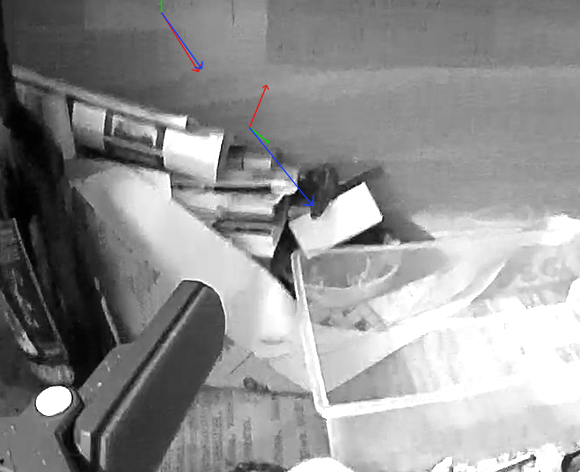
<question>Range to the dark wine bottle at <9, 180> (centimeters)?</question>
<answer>Approximately 28.1 centimetres</answer>
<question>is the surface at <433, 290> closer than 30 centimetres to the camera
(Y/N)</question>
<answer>N</answer>
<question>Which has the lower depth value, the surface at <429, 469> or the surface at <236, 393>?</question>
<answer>The surface at <429, 469></answer>
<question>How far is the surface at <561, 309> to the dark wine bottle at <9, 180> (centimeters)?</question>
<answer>Approximately 42.7 centimetres</answer>
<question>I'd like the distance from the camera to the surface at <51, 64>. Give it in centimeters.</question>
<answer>Approximately 46.9 centimetres</answer>
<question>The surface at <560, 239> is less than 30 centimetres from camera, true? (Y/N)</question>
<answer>N</answer>
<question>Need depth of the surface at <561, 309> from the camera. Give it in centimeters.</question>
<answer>Approximately 42.3 centimetres</answer>
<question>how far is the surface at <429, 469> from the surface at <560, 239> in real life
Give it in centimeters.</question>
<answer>Approximately 22.9 centimetres</answer>
